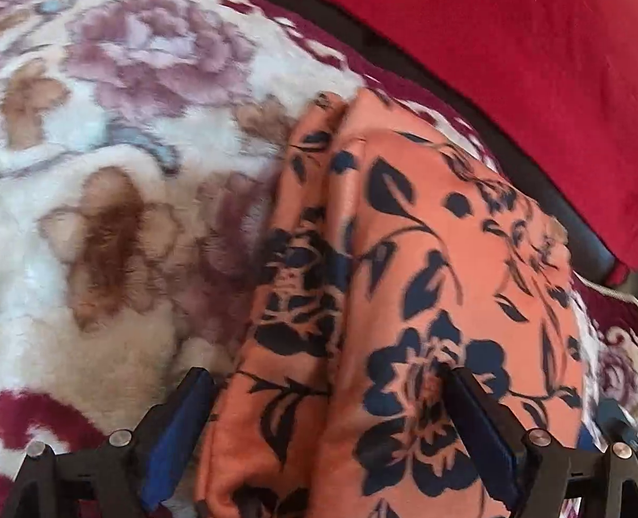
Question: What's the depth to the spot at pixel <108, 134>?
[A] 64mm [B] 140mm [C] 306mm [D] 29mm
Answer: [B] 140mm

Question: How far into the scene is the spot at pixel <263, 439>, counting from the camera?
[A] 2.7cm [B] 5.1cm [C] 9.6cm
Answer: [C] 9.6cm

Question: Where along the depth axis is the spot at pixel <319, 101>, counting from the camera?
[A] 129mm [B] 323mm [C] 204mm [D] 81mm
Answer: [C] 204mm

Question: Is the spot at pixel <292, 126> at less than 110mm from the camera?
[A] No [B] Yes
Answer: [A] No

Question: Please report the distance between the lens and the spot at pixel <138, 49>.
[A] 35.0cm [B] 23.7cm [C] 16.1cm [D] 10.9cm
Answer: [C] 16.1cm

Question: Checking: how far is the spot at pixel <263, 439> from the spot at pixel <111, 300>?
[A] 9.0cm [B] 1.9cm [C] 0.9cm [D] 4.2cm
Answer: [A] 9.0cm

